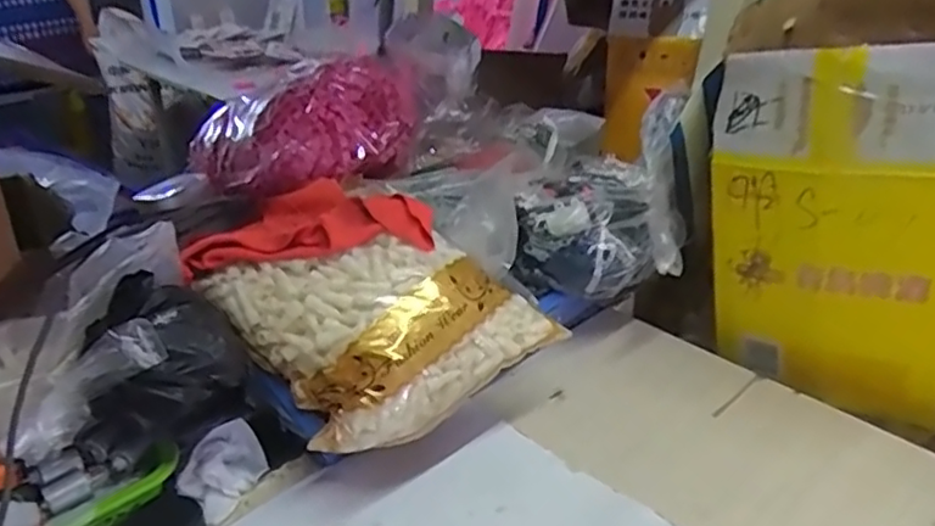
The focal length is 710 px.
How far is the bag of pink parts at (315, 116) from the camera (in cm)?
78.6
